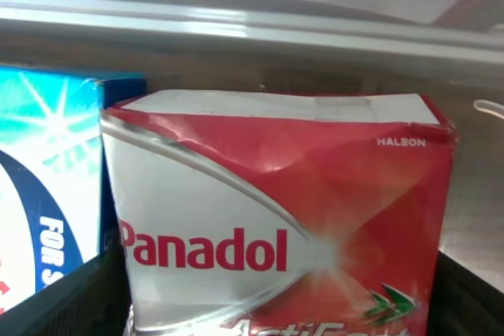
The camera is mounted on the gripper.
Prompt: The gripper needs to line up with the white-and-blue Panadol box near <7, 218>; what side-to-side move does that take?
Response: left by 66 millimetres

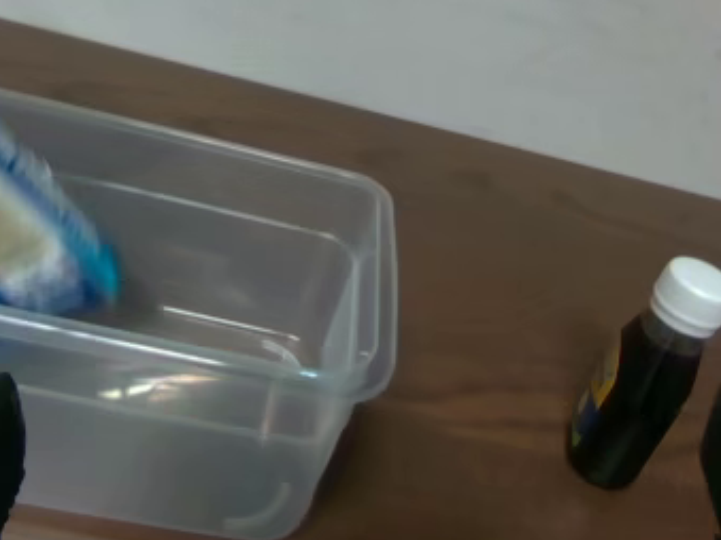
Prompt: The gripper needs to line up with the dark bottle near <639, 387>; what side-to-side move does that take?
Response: right by 118 millimetres

